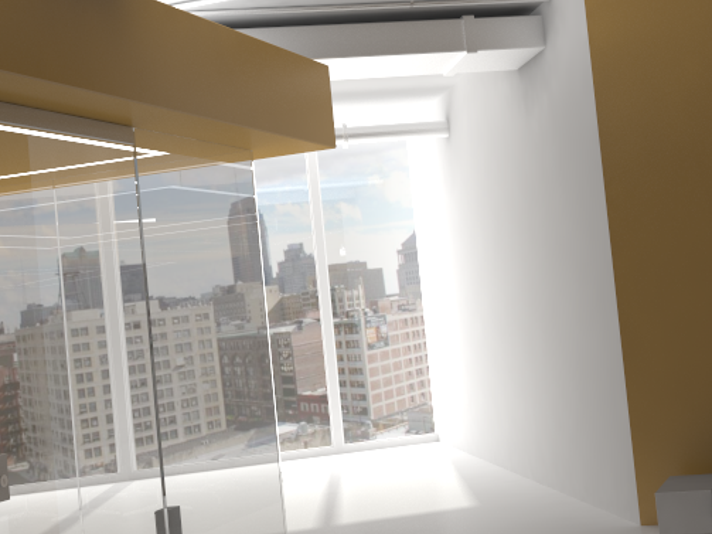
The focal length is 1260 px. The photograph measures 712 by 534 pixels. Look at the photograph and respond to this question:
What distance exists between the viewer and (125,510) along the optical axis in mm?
8070

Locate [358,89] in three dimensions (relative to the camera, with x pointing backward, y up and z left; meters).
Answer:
(-14.70, 2.07, -0.04)

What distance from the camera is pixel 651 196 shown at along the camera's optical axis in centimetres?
979

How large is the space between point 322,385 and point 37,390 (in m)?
10.4

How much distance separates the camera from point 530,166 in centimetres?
1199

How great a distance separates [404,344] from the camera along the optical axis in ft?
58.5

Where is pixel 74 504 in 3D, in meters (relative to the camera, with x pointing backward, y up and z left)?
(-7.59, -1.39, 1.64)

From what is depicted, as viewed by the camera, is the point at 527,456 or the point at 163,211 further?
the point at 527,456

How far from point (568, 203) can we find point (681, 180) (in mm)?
1399

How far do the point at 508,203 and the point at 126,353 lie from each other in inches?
223

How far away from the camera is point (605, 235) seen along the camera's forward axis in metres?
10.0

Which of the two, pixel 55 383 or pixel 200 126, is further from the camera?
pixel 200 126

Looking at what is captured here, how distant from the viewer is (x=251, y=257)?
32.8 feet

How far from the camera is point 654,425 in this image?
9.78 m

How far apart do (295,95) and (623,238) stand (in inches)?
112

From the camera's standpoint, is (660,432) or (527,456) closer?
(660,432)

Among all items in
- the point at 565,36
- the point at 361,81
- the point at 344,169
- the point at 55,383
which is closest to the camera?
the point at 55,383

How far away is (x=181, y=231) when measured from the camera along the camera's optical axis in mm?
9039

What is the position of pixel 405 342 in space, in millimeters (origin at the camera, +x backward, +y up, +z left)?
(-17829, -1060, -710)

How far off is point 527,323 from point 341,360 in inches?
216

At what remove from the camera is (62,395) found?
7597mm

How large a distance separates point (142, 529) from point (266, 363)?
214 centimetres

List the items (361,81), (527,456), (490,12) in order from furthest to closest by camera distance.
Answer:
(361,81), (527,456), (490,12)
